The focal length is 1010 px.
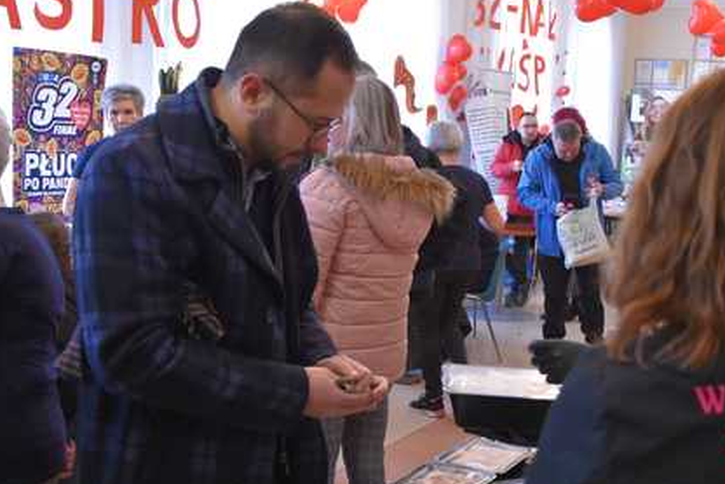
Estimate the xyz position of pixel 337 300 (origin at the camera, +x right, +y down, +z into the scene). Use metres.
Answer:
(-0.06, 0.15, 2.62)

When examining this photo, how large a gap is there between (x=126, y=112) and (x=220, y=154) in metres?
3.31

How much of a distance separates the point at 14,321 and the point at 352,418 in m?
0.99

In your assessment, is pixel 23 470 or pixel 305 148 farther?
pixel 23 470

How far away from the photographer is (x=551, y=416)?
36.6 inches

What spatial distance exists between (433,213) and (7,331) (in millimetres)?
1169

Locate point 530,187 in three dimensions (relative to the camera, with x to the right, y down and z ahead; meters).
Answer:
(1.03, -0.34, 6.13)

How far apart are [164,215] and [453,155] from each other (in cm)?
409

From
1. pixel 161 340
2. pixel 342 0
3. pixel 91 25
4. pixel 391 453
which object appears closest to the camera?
pixel 161 340

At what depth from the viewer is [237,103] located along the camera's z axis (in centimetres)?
151

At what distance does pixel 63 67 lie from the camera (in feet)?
16.2

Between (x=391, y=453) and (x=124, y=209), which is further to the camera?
(x=391, y=453)

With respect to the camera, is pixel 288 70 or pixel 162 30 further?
pixel 162 30

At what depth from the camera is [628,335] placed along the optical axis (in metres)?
0.89

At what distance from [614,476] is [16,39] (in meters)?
4.40

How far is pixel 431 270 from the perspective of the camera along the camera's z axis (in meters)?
4.36

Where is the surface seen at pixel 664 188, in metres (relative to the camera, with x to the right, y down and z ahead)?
(0.28, -0.05, 0.92)

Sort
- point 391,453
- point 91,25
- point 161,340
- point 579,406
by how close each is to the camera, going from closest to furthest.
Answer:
point 579,406, point 161,340, point 391,453, point 91,25

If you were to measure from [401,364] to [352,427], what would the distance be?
226 mm

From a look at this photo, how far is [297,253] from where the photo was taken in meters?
1.69

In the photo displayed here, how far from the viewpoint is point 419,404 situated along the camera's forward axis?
198 inches

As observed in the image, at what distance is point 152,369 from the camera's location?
1.38 meters

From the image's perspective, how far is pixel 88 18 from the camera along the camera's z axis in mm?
5093
